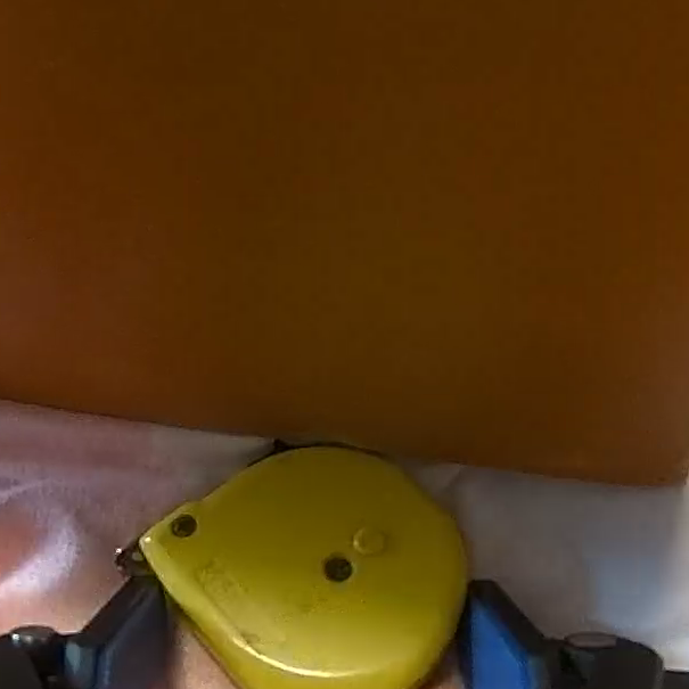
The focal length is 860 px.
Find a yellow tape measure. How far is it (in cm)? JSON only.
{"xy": [319, 592], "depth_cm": 13.5}
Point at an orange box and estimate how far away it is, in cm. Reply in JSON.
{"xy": [216, 177], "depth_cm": 8.9}
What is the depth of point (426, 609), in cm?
13.4
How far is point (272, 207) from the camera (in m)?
0.093
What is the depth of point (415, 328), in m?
0.112
